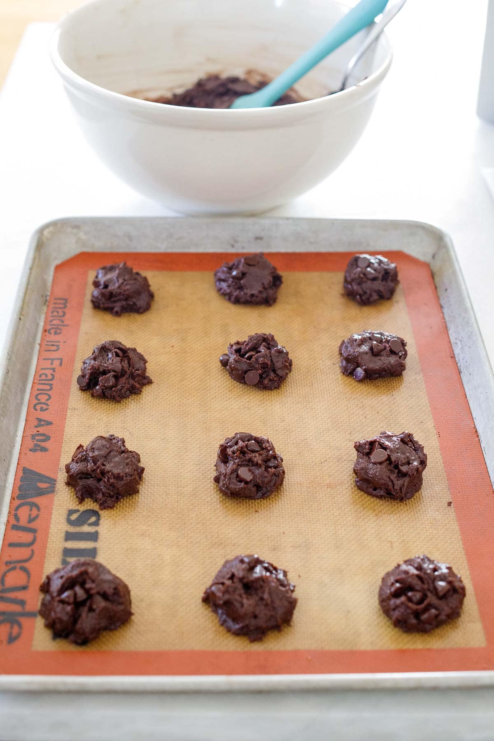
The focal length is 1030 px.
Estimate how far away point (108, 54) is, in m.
0.86
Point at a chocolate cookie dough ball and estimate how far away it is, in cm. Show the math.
Position in the image: (251, 596)
Opposite edges: (211, 584), (292, 611)
Size in pixels = sqrt((292 - 211)^2 + (611 - 584)^2) = 85 px
Physical size: about 5.2 cm
Depth = focal length * physical size / size in pixels = 1030 * 5.2 / 85 = 63.0 cm
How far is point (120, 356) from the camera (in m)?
0.74
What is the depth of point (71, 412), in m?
0.73
